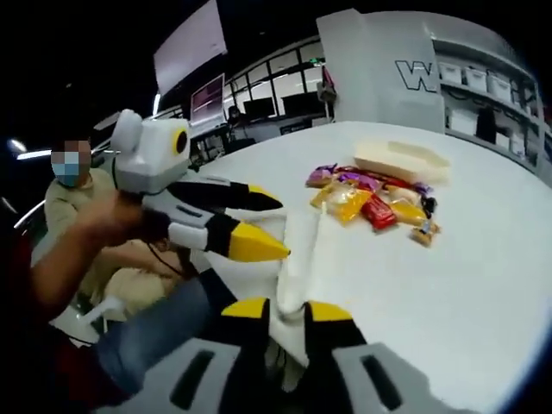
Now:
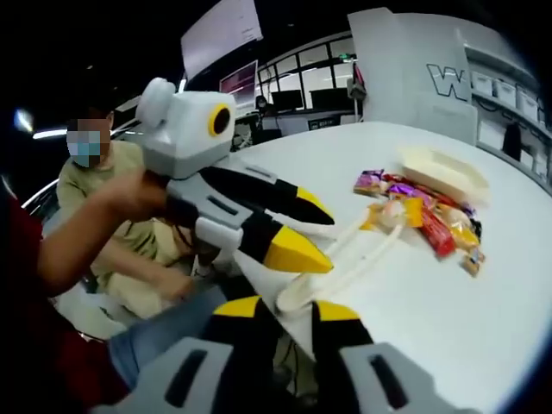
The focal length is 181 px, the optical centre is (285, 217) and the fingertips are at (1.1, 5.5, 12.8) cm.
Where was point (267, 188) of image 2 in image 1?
[225, 190]
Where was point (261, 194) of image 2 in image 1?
[220, 197]
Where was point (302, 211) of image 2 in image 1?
[255, 203]
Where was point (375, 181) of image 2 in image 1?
[325, 174]
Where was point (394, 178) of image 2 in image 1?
[346, 169]
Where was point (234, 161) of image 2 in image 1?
[193, 175]
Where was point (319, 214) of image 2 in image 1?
[270, 201]
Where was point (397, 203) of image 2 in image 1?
[341, 190]
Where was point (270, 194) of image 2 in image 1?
[228, 195]
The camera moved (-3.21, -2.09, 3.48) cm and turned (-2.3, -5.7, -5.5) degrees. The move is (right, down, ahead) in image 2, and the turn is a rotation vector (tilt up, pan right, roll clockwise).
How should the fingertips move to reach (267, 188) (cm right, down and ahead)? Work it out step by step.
Same point in image 1: (225, 190)
Lens distortion: too large to triangulate
Depth by eye ≈ 16.8 cm
Right of the camera = (x - centre x) × depth / focal length = (267 - 285) × 16.8 / 181 = -1.7 cm
Down from the camera = (y - centre y) × depth / focal length = (188 - 217) × 16.8 / 181 = -2.7 cm
From the fingertips = (right, down, depth) - fingertips = (-1.7, -2.7, 16.8) - (1.1, 5.5, 12.8) = (-2.8, -8.2, 4.0) cm
Is that point where the fingertips would close? no
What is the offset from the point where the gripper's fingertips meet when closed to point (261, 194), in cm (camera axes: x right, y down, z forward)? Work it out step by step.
Same point in image 1: (220, 197)
Lens distortion: too large to triangulate
Depth by eye ≈ 17.3 cm
Right of the camera = (x - centre x) × depth / focal length = (261 - 285) × 17.3 / 181 = -2.3 cm
Down from the camera = (y - centre y) × depth / focal length = (194 - 217) × 17.3 / 181 = -2.2 cm
From the fingertips = (right, down, depth) - fingertips = (-2.3, -2.2, 17.3) - (1.1, 5.5, 12.8) = (-3.4, -7.7, 4.5) cm
Is that point where the fingertips would close? no
